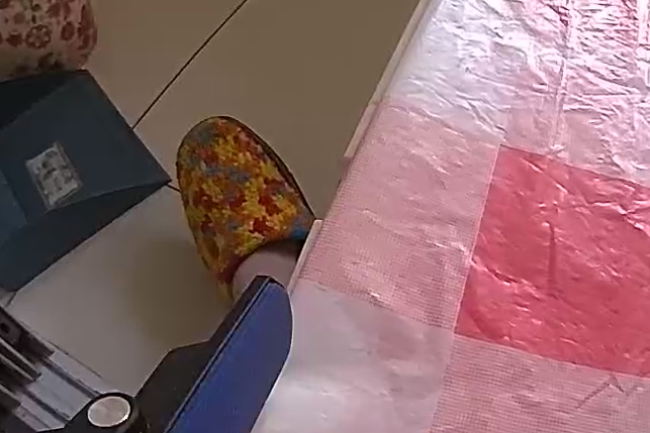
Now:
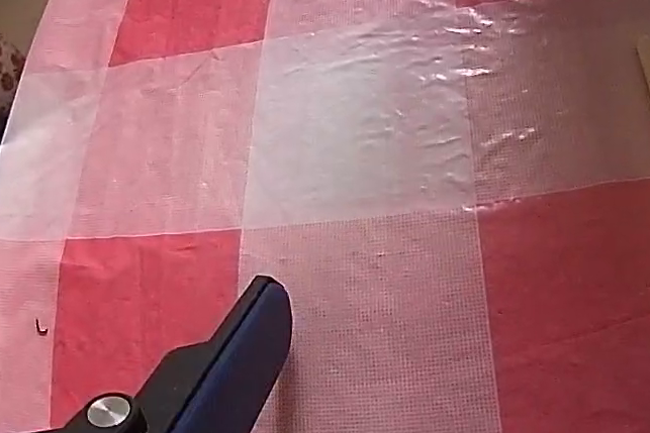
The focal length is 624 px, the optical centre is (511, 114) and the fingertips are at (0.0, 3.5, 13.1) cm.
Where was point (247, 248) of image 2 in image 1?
out of view
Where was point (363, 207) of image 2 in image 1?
out of view
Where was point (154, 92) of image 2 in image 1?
[533, 406]
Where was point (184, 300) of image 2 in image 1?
out of view
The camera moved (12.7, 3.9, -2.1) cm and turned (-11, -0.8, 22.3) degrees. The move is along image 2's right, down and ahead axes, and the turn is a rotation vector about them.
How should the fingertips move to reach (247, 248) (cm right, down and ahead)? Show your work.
Match in image 1: out of view, so can't triangulate
Depth ~ 13.1 cm
Right of the camera ~ -6.0 cm
Down from the camera ~ 3.1 cm
From the fingertips = (right, down, depth) - fingertips = (-6.0, 3.1, 13.1) - (0.0, 3.5, 13.1) = (-6.0, -0.4, 0.0) cm
Between the fingers? no
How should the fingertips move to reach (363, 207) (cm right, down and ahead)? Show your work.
Match in image 1: out of view, so can't triangulate
Depth ~ 13.6 cm
Right of the camera = (x - centre x) * depth / focal length = (363 - 511) * 13.6 / 624 = -3.2 cm
Down from the camera = (y - centre y) * depth / focal length = (207 - 114) * 13.6 / 624 = 2.0 cm
From the fingertips = (right, down, depth) - fingertips = (-3.2, 2.0, 13.6) - (0.0, 3.5, 13.1) = (-3.2, -1.5, 0.5) cm
Between the fingers? maybe
